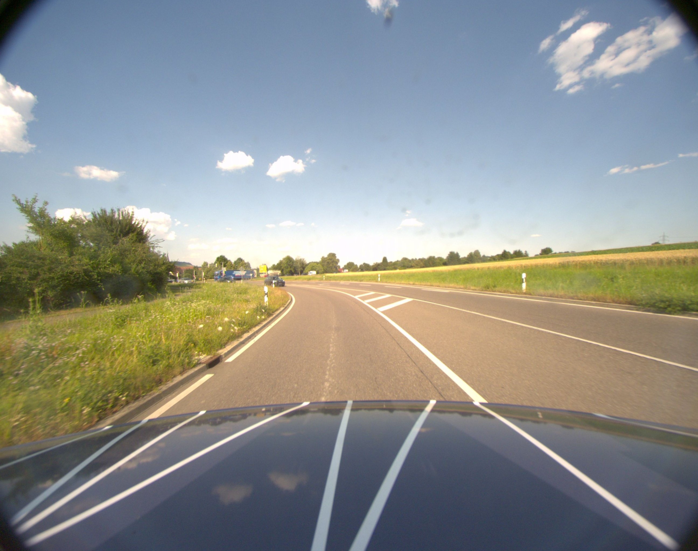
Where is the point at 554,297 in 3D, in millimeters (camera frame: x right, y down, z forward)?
(8373, 796, 10053)

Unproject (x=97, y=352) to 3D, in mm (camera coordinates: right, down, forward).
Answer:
(-4692, 1383, 4548)

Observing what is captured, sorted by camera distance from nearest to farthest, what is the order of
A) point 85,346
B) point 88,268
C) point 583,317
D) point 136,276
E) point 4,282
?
1. point 85,346
2. point 583,317
3. point 4,282
4. point 88,268
5. point 136,276

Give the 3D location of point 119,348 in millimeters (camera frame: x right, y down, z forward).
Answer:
(-4341, 1325, 4614)

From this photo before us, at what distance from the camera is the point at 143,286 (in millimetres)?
17073

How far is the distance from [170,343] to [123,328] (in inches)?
89.1

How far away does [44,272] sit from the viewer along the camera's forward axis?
9875 mm

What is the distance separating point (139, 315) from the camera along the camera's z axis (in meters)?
7.74

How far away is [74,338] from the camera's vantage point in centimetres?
516

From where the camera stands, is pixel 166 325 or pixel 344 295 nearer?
pixel 166 325

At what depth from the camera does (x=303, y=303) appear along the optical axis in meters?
14.9

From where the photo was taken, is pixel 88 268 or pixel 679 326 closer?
pixel 679 326

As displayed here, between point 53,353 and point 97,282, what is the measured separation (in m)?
11.9

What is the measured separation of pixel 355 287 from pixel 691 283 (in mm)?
21782

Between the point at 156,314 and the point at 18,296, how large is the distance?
6786 mm

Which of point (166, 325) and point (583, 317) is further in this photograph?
point (583, 317)

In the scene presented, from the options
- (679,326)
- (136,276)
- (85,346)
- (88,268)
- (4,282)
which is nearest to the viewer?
(85,346)

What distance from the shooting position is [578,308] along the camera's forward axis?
8533 mm

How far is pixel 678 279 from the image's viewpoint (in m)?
9.73

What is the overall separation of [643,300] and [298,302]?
14444 millimetres

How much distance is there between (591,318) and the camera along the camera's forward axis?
23.2 feet

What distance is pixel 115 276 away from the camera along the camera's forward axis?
44.1ft

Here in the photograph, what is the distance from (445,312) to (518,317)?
2.39 meters
